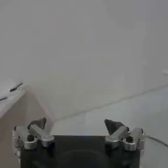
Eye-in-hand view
**How far off is the surface at column 92, row 39 from whoever took this picture? (in cm) A rough figure will do.**
61 cm

**please estimate depth for the surface at column 14, row 160
(in cm) A rough figure will do.**
79 cm

**Which object has the greater depth, the surface at column 82, row 116 or the surface at column 4, row 104?**
the surface at column 82, row 116

**Straight-line distance, the surface at column 167, row 104 to the surface at column 92, row 39? (in cm) A rough figure will do.**
36 cm

